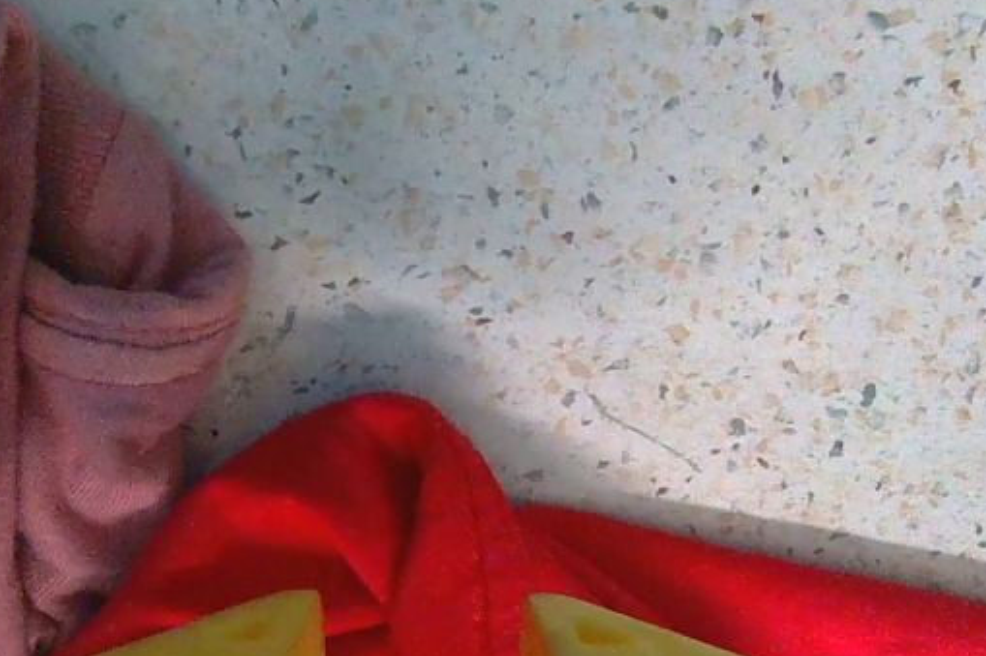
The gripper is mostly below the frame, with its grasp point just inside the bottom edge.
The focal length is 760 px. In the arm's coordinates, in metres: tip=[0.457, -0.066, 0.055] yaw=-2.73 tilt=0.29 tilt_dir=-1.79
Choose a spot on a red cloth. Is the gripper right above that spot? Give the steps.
Red cloth: pixel (365, 504)
Spot straight below the gripper: (396, 547)
Error right in the picture ≈ -0.005 m
Error up in the picture ≈ 0.006 m
Picture right, in the arm's axes = (cos(yaw), sin(yaw)) = (cos(-2.73), sin(-2.73)) = (-0.916, -0.400)
Picture up, in the arm's axes = (-sin(yaw), cos(yaw)) = (0.400, -0.916)
Move = error right × picture right + error up × picture up = -0.005 × (-0.916, -0.400) + 0.006 × (0.400, -0.916) = (0.007, -0.003) m
Goal = tip + move = (0.457, -0.066) + (0.007, -0.003) = (0.464, -0.069) m
Length of the move = √(0.007² + (-0.003)²) = 0.008 m
Lined up (within 0.02 m)? 0.008 < 0.02, so yes
